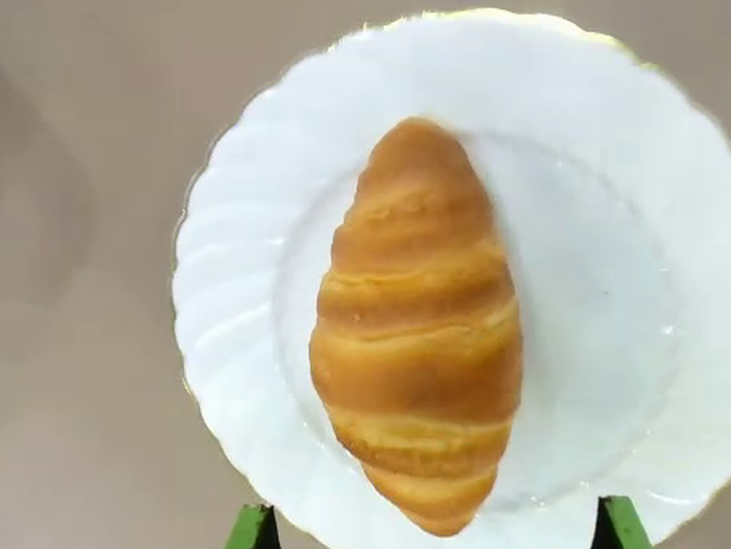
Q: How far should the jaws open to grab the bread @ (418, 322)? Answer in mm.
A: 63 millimeters
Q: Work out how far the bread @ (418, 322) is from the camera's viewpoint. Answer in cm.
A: 15.9 centimeters
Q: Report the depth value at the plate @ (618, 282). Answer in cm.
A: 18.0 centimeters
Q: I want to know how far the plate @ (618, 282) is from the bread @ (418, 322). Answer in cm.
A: 7.1 centimeters
